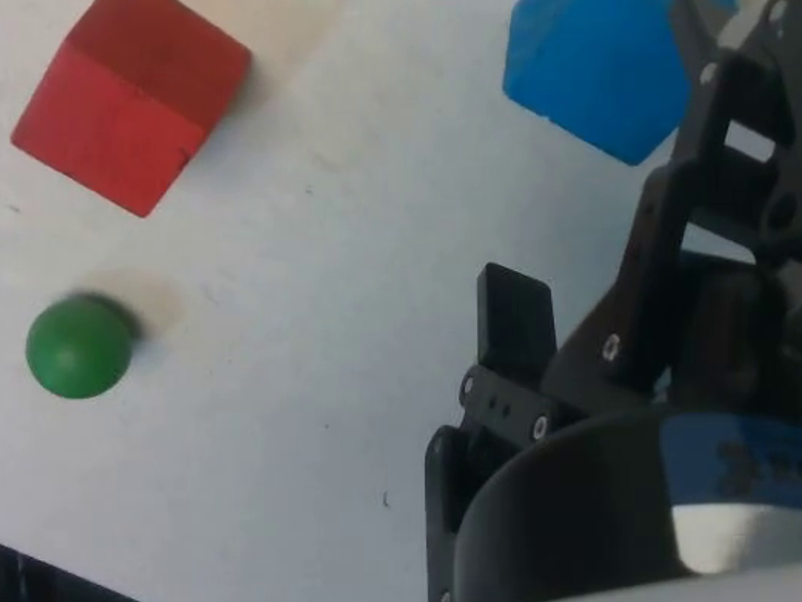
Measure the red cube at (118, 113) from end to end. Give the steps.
Physical size ≈ 6.8 cm
Opposite edges: (74, 179), (190, 9)
Apparent size = √((190 − 74)² + (179 − 9)²) = 206 px
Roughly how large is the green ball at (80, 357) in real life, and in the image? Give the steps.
Physical size ≈ 4.4 cm
Opposite edges: (80, 296), (80, 397)
Apparent size = 397 − 296 = 101 px
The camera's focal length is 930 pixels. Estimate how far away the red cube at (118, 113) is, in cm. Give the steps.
Distance from the camera = focal length × physical size / apparent size = 930 × 6.8 / 206 = 30.7 cm
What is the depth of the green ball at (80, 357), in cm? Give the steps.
Distance from the camera = focal length × physical size / apparent size = 930 × 4.4 / 101 = 40.5 cm
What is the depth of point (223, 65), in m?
0.31
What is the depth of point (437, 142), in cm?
34.9
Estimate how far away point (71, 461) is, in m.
0.52
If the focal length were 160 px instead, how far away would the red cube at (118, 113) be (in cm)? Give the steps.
Distance from the camera = focal length × physical size / apparent size = 160 × 6.8 / 206 = 5.3 cm
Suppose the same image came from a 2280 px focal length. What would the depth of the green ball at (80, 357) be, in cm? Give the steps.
Distance from the camera = focal length × physical size / apparent size = 2280 × 4.4 / 101 = 99.3 cm
